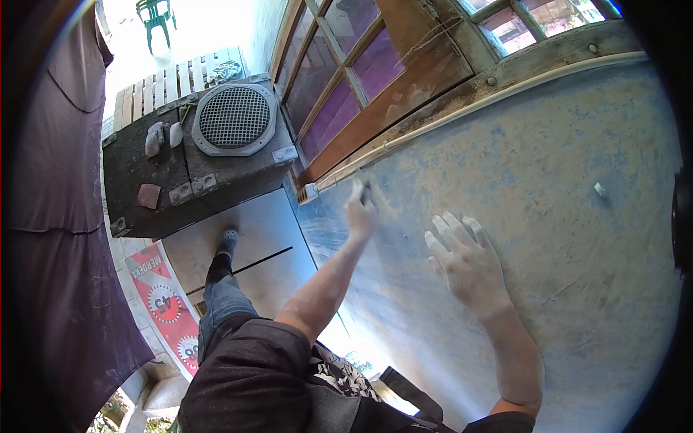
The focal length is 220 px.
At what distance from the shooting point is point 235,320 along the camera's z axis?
0.44 meters

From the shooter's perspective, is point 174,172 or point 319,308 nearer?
point 319,308

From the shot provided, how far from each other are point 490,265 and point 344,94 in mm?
575

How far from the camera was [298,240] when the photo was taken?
136.9cm

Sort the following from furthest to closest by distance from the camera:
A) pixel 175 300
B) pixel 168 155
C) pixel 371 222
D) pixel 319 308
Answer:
pixel 175 300 → pixel 168 155 → pixel 371 222 → pixel 319 308

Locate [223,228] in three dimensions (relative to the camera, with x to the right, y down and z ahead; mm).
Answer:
(-745, 27, 1143)

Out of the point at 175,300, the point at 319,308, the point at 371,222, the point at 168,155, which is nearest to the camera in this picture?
the point at 319,308

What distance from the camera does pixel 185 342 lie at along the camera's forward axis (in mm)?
932

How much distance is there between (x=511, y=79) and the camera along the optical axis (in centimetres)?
16.9

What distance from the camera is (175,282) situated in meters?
0.96

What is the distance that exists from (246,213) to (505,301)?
1.30 m

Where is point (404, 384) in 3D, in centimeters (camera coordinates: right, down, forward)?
(10.1, 30.5, 32.9)

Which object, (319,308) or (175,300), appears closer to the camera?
(319,308)

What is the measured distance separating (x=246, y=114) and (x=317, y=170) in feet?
1.15

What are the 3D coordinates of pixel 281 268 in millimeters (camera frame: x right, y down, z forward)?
(-449, 293, 1369)

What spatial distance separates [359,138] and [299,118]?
493mm

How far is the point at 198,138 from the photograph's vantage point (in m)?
0.61

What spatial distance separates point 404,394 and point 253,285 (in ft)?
3.82

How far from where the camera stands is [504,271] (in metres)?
0.28

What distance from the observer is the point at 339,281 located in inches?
16.64

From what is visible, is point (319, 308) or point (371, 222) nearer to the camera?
point (319, 308)

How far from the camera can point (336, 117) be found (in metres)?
0.69

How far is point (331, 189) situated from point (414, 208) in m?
0.38
